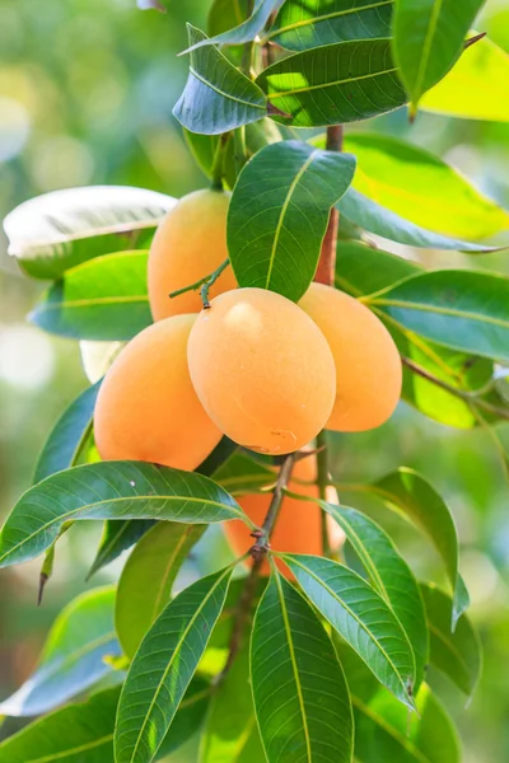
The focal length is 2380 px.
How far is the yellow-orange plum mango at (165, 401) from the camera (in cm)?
81.9
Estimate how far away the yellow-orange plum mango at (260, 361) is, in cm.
78.7
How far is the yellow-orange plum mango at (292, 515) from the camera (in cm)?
92.9
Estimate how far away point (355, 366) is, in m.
0.83
